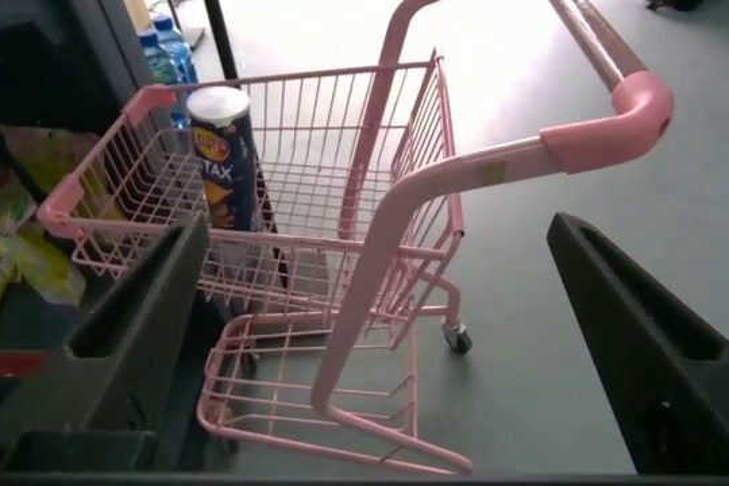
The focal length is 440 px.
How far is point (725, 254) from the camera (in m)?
1.328
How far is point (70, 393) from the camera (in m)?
0.069
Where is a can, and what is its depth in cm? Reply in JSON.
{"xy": [218, 103], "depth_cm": 48.9}
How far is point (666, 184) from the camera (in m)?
1.526
